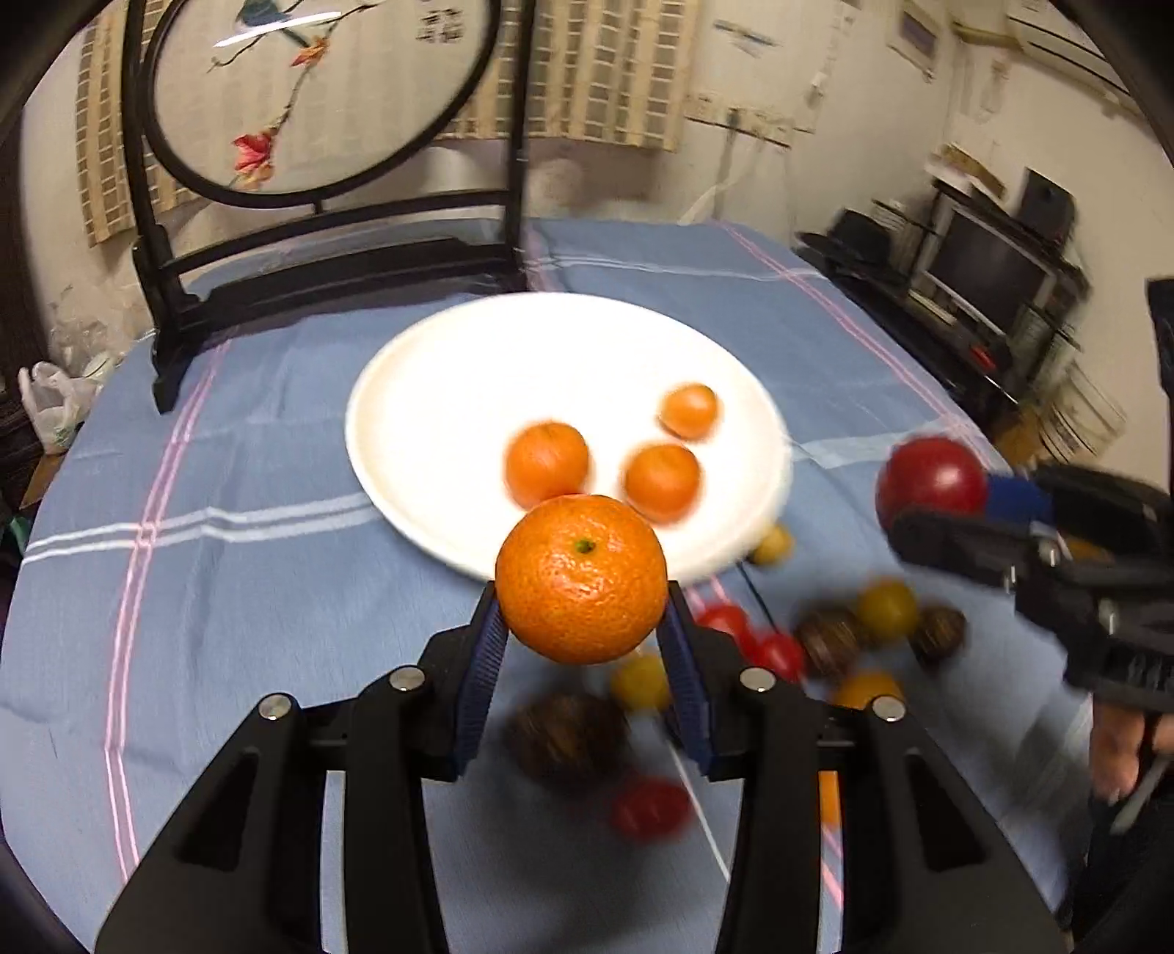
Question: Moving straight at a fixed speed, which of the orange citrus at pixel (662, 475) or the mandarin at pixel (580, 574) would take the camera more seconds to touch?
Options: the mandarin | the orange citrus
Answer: the orange citrus

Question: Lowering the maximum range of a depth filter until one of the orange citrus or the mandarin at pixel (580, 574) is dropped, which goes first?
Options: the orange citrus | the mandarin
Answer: the orange citrus

